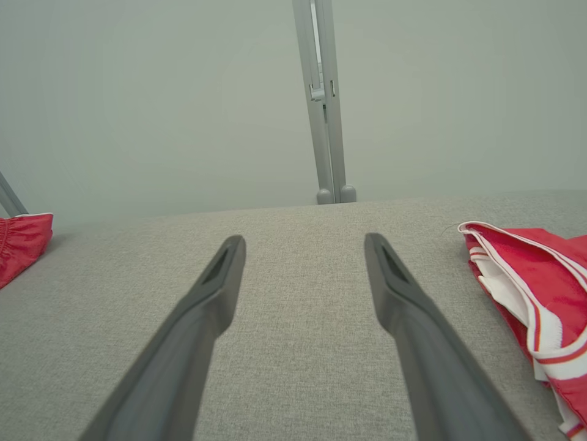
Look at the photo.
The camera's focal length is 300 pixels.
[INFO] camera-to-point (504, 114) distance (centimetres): 62.8
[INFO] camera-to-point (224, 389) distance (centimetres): 22.1
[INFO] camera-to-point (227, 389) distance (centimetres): 22.0
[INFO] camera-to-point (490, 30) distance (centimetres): 55.6
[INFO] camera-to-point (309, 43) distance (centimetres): 60.7
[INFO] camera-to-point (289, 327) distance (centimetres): 25.6
